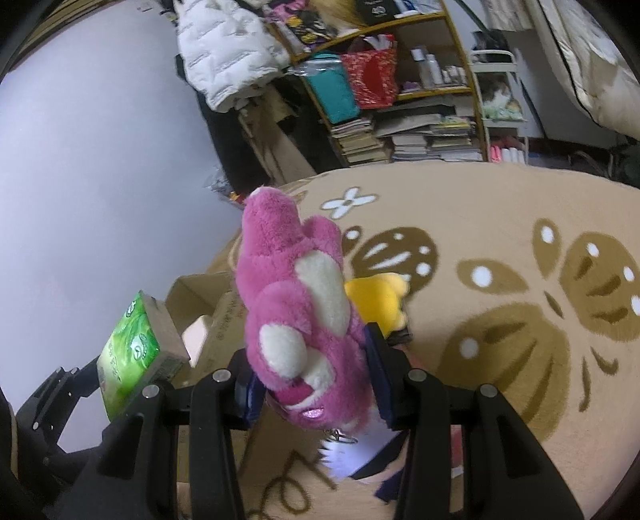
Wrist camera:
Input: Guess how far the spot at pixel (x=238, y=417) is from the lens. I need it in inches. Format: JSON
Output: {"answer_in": 2.6}
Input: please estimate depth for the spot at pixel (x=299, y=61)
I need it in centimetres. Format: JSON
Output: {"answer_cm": 79.4}
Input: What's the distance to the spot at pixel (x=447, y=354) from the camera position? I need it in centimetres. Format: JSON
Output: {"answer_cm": 21.3}
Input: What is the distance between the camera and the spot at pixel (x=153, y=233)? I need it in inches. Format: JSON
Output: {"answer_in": 40.0}
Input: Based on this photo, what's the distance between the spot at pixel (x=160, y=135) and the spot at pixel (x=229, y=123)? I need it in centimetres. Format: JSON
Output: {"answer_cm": 39.8}
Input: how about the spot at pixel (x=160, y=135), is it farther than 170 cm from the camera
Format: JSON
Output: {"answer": false}
